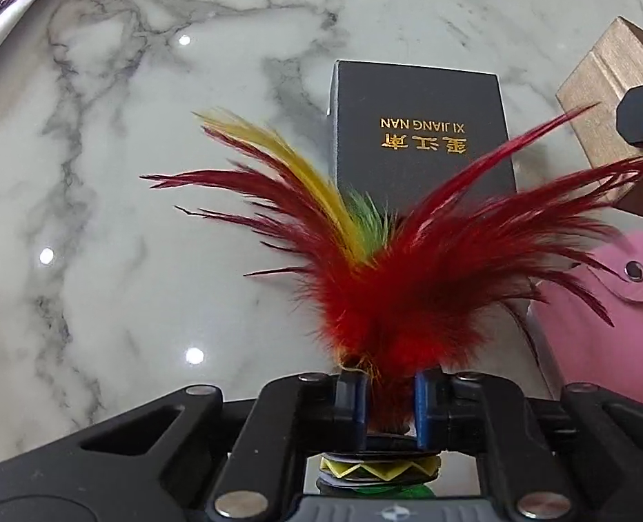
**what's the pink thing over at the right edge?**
a pouch with a snap button

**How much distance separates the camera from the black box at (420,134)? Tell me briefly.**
The distance between the lens and the black box at (420,134) is 0.184 m.

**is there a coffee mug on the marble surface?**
no, none in view

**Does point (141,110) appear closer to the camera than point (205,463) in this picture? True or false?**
False.

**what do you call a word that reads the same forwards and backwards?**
a palindrome

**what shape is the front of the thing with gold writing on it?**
rectangular

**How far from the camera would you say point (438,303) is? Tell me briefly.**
The camera sees point (438,303) at a depth of 0.133 m.

